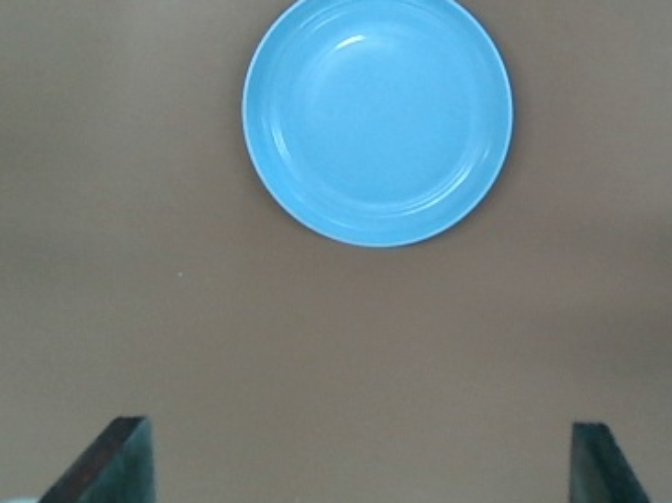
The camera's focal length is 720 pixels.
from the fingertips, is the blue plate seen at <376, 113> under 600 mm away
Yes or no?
yes
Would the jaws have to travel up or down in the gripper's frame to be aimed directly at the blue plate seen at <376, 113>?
up
